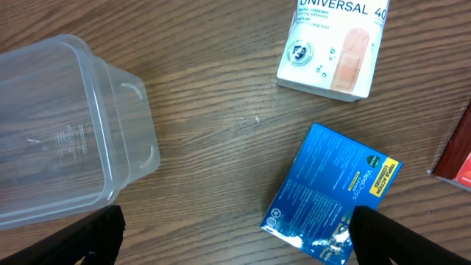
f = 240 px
The white plaster box seen at (335, 40) within 30 centimeters of the fingers' ends? Return a boolean.
True

Along the gripper's pointing direction, how far is the fingertip plane from the blue box seen at (331, 195) in cm?
9.7

Side offset from my fingertips to the blue box seen at (331, 195) in cm? Count right as positive.
8.6

